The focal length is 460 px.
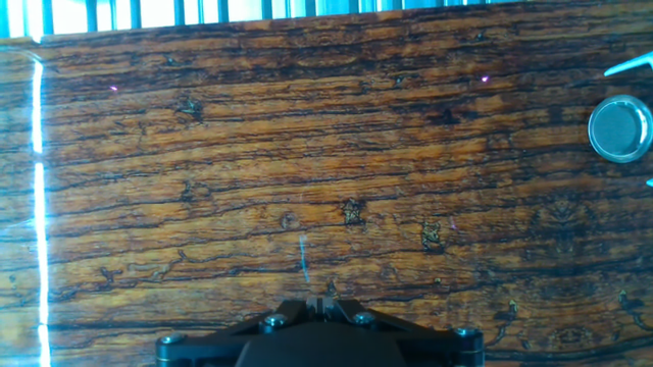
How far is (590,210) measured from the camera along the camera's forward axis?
43.7 centimetres

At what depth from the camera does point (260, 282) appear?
17.05 inches

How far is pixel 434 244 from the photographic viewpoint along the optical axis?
0.44m

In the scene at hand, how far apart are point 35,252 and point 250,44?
0.28 meters

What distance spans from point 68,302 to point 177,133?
186mm

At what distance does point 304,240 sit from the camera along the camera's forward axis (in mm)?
433

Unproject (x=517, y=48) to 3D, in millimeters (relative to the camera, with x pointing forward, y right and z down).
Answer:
(433, 176, -122)

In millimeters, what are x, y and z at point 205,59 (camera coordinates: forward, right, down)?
(428, -115, -111)

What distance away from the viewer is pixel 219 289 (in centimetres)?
43.2

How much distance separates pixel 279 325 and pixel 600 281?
1.364ft

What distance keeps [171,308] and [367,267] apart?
0.19m

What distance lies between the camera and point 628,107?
0.43 m

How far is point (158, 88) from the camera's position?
1.402ft

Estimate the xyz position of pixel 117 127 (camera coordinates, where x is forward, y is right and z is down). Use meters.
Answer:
(0.427, -0.196, -0.047)

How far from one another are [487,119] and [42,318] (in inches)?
17.88

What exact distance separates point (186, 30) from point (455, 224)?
31.0 centimetres

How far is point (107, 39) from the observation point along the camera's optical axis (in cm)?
42.5

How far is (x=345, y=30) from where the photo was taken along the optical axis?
0.43m
